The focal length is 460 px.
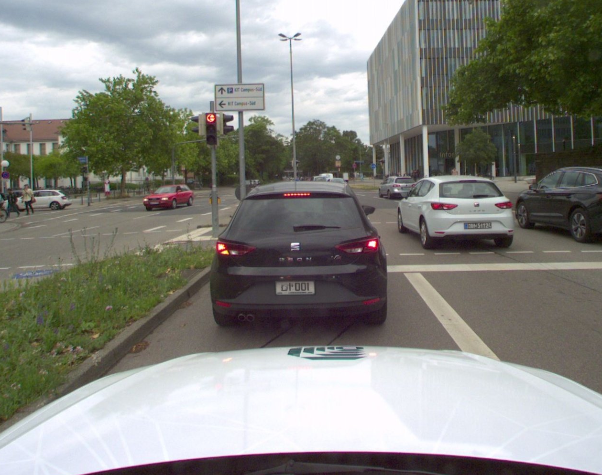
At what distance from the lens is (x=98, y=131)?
137 feet

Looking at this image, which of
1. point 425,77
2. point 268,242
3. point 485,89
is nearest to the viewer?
point 268,242

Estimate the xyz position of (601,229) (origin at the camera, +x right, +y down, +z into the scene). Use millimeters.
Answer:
(5876, -164, 8888)

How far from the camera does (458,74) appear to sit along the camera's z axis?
21.0 m

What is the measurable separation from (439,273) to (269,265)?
3617 mm

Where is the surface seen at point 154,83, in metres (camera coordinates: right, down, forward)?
(-14.77, -15.43, 45.78)

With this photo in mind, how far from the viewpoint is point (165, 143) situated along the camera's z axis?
47679mm

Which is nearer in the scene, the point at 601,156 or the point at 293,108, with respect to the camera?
the point at 601,156

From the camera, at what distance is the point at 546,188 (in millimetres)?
11134

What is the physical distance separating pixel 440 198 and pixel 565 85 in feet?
38.9

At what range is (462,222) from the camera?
8.04 m

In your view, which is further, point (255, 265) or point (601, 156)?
point (601, 156)

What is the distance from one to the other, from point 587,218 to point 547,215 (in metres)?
1.63

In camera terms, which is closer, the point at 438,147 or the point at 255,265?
the point at 255,265

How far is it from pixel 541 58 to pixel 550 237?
7875 mm

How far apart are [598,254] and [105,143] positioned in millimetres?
40731

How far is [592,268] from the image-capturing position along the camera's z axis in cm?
701

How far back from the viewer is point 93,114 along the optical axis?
138 ft

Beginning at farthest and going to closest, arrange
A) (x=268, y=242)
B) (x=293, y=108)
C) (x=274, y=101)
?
(x=293, y=108) > (x=274, y=101) > (x=268, y=242)

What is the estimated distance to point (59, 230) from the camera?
18175mm

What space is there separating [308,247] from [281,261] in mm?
265

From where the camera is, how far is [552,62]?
589 inches

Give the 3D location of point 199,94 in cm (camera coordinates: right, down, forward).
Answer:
(-349, -491, 1562)
